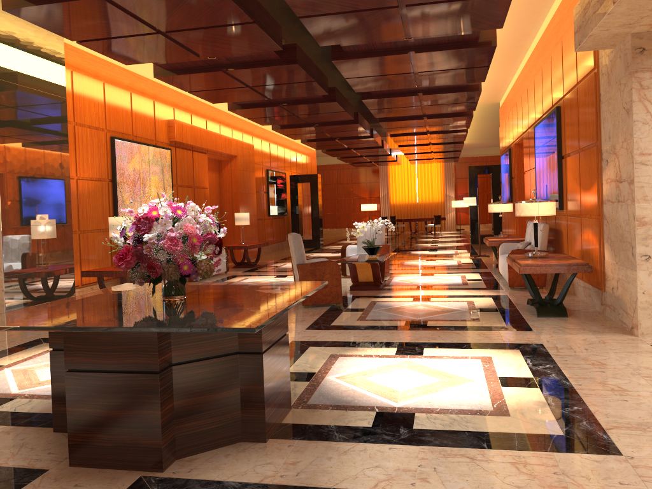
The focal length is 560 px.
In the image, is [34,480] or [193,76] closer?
[34,480]

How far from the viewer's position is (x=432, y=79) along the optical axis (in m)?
9.00

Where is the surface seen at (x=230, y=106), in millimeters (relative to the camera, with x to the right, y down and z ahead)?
(-1861, -2254, 11033)

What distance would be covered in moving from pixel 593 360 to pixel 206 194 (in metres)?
9.86

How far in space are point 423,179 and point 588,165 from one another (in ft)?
76.6

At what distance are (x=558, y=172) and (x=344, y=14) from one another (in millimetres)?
3939

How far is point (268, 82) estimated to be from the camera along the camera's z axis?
28.9 feet

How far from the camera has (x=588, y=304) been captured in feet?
22.3

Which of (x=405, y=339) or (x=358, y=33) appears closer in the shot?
(x=405, y=339)

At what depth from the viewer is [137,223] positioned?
3.21m

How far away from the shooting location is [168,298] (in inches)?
133

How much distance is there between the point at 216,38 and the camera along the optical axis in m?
6.51

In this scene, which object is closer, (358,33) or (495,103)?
(358,33)

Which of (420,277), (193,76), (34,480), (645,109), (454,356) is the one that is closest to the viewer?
(34,480)

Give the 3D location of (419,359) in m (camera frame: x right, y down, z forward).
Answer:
(0.77, 1.13, 4.64)

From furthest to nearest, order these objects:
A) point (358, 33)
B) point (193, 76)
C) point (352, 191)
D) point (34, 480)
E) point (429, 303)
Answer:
point (352, 191), point (193, 76), point (429, 303), point (358, 33), point (34, 480)

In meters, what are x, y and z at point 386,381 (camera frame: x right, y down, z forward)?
(0.43, 1.15, 4.07)

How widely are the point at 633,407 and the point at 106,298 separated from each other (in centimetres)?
330

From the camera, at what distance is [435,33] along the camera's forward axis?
6.63 metres

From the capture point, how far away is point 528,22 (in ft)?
30.1

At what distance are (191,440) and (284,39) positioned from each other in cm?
784

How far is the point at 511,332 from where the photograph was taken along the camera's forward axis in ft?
18.0

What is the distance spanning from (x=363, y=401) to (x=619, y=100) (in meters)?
3.90
